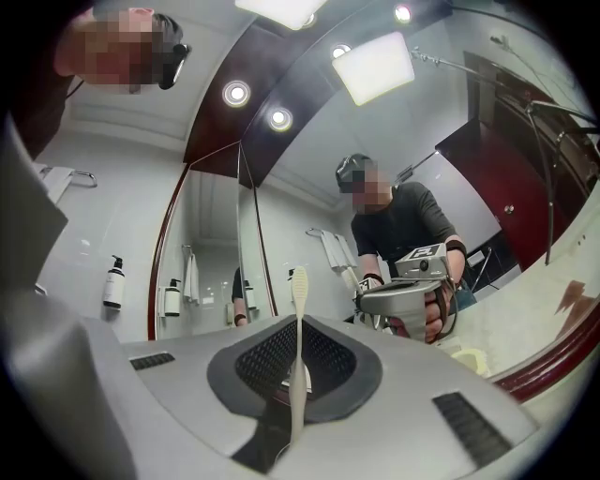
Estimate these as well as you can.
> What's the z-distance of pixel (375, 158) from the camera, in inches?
50.5
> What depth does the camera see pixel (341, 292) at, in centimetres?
107.7
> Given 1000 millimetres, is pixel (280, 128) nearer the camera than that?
yep
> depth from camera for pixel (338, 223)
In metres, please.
1.801
